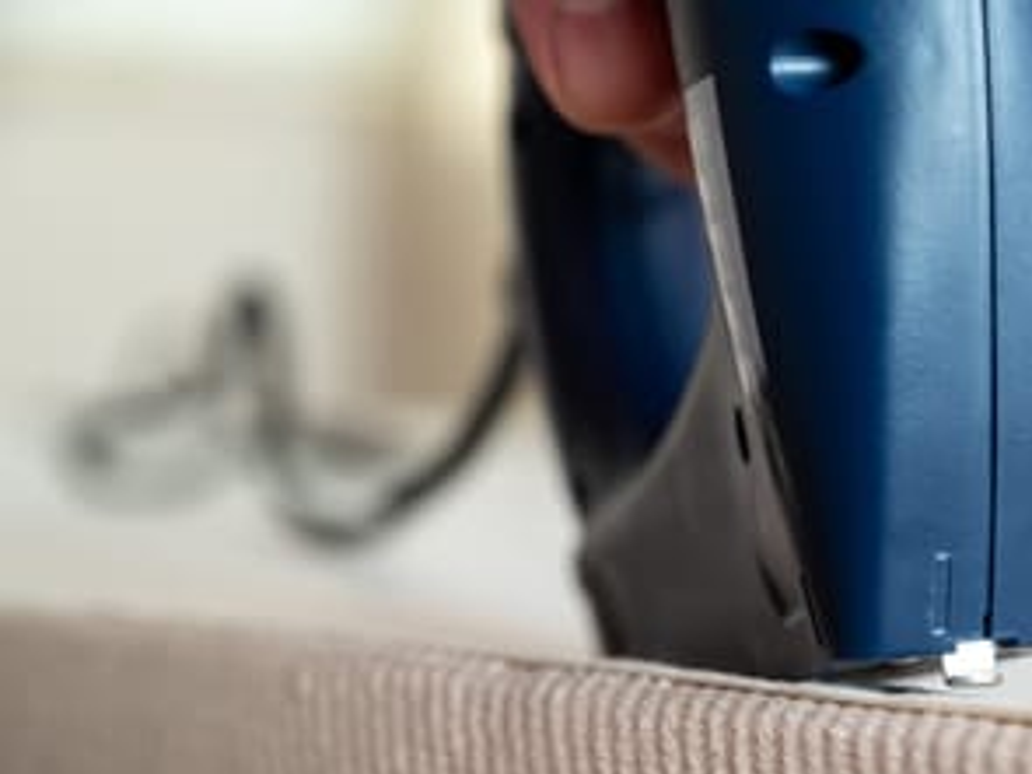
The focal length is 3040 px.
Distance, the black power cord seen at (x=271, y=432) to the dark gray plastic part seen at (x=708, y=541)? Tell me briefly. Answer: Roughly 34.1cm.
